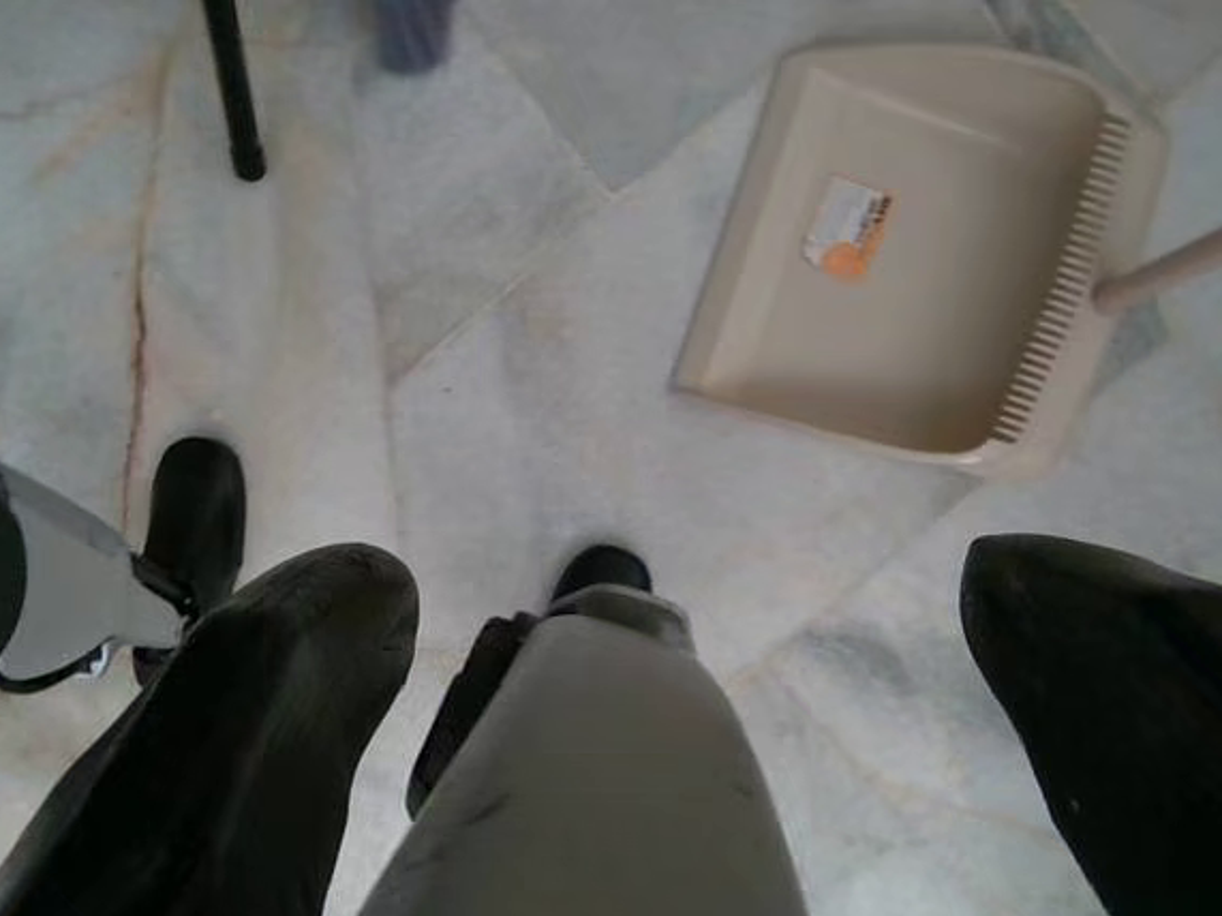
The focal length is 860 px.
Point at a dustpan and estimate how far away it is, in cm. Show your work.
Position in the image: (914, 257)
Opposite edges: (738, 181), (1124, 310)
Apparent span = √((1124 - 738)² + (310 - 181)²) = 407 px
Actual span ≈ 25.4 cm
Distance = focal length × actual span / apparent span = 860 × 25.4 / 407 = 53.7 cm
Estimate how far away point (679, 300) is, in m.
0.616
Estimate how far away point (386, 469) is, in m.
0.640
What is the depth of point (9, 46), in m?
0.646
